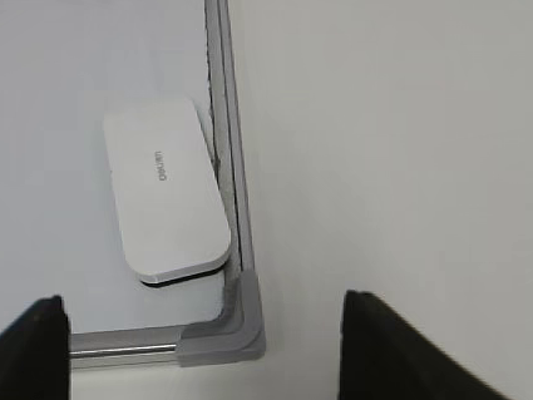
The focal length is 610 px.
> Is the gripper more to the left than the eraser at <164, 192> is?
no
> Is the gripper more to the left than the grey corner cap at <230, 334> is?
yes
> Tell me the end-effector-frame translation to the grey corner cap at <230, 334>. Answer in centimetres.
1.8 cm to the right; 12.4 cm down; 17.2 cm forward
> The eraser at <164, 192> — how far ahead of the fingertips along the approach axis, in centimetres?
around 25.3 cm
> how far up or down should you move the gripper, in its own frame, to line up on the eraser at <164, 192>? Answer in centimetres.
7.6 cm down
